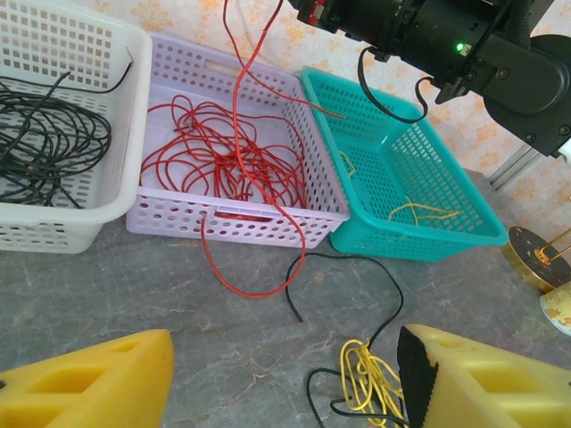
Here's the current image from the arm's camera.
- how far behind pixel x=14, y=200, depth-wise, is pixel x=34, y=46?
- Around 4.3 inches.
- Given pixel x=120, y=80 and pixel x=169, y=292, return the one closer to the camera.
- Pixel x=169, y=292.
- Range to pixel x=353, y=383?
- Around 14.3 inches.
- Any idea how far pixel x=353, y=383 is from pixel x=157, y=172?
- Around 13.1 inches.
